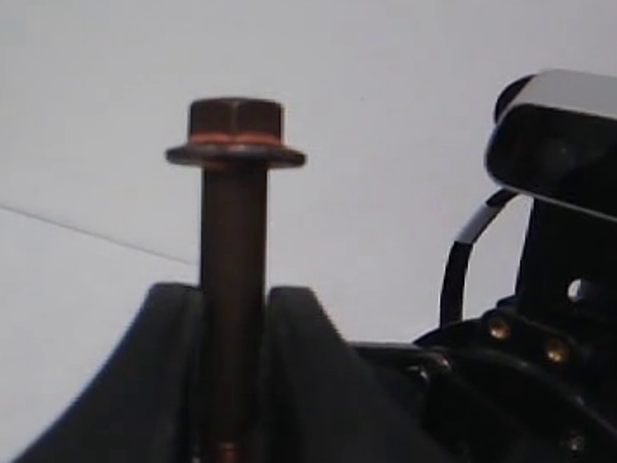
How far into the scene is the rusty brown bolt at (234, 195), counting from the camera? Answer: around 12.0 centimetres
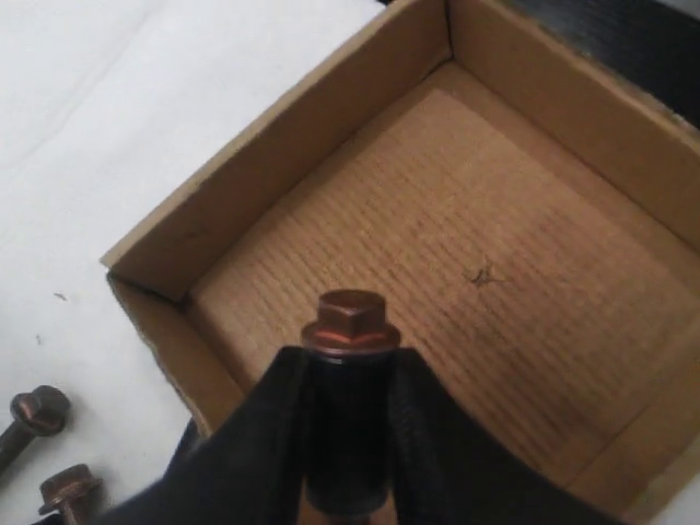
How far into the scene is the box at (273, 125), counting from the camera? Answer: around 19.3 centimetres
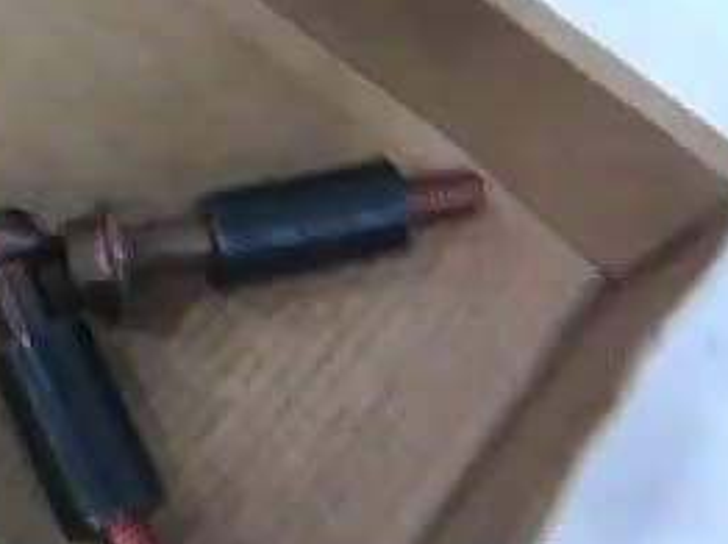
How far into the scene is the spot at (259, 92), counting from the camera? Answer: around 25.6 centimetres
